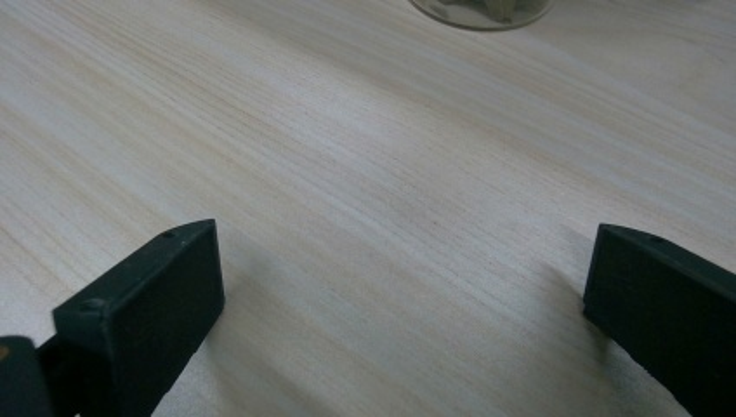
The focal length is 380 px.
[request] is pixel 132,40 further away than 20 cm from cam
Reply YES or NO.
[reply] NO
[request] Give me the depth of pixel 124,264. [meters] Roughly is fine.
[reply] 0.06
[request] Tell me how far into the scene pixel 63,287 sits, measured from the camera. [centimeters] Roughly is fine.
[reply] 10
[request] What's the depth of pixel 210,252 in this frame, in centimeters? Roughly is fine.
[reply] 8
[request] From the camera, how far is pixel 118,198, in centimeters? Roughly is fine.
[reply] 11
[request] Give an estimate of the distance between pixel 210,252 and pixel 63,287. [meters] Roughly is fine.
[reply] 0.05
